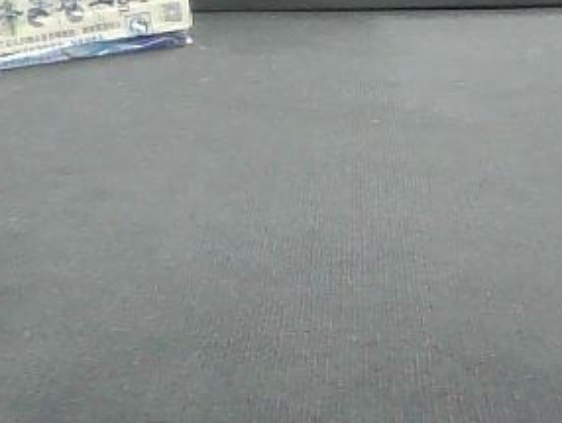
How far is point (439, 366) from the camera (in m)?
0.37
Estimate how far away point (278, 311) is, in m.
0.41
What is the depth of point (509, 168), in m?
0.58
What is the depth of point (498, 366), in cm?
36.8
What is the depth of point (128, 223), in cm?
50.6
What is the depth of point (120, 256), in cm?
46.0
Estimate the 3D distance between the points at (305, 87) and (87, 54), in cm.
22.4
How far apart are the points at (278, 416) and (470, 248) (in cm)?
16.8
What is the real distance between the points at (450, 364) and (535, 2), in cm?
74.7
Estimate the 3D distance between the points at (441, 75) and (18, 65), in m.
0.36
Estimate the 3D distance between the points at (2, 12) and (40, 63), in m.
0.05
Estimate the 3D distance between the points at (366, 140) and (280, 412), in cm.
32.3
